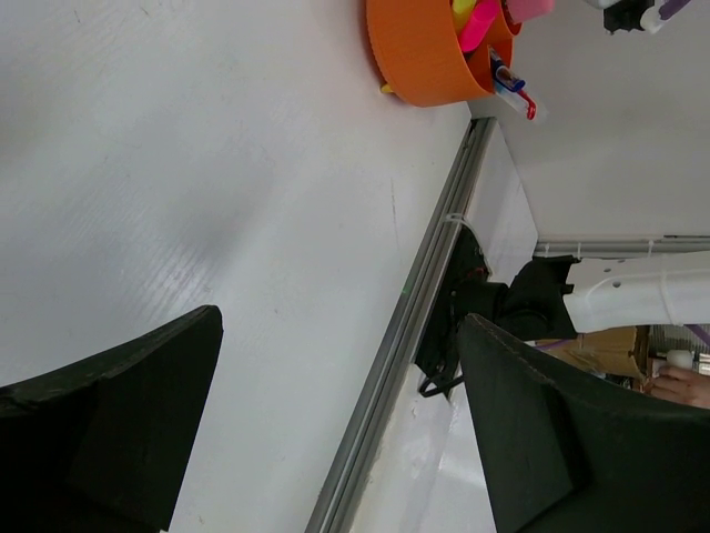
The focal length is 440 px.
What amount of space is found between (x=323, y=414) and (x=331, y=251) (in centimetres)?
14.0

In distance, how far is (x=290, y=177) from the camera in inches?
13.15

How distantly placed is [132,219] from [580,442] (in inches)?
9.54

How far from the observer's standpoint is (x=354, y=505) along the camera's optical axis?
40.5cm

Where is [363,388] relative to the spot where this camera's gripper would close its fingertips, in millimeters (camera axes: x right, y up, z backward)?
(14, -96, -268)

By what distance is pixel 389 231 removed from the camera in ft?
1.458

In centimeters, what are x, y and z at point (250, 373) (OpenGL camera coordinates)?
(-7.4, -7.3, -30.9)

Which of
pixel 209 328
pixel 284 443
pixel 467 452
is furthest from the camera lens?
pixel 467 452

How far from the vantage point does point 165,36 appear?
25.4cm

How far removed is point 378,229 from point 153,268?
22.8 centimetres

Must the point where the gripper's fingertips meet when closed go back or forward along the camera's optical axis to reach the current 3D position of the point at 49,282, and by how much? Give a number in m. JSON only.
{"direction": "forward", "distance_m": 0.061}

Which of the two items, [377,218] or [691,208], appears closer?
[377,218]

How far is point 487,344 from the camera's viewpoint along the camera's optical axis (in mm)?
117

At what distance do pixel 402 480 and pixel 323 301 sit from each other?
0.237 meters

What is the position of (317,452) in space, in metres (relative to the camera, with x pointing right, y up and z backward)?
(-0.031, -0.154, -0.368)

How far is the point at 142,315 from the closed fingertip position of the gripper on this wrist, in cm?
15.2

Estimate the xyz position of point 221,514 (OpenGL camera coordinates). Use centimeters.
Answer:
(-9.1, -16.5, -29.2)

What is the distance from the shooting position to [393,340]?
1.503ft

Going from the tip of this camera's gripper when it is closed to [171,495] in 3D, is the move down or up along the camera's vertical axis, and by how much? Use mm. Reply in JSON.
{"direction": "down", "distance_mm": 42}

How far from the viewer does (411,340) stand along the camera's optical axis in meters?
0.488

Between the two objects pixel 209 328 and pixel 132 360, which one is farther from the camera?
pixel 209 328

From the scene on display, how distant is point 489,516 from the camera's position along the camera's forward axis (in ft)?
2.260

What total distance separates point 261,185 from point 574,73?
18.06 inches

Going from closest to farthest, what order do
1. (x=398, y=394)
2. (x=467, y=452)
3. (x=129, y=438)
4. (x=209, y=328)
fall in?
(x=129, y=438) < (x=209, y=328) < (x=398, y=394) < (x=467, y=452)

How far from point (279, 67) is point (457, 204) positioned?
322mm

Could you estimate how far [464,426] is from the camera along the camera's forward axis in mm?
594

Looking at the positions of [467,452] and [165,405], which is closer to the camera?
[165,405]
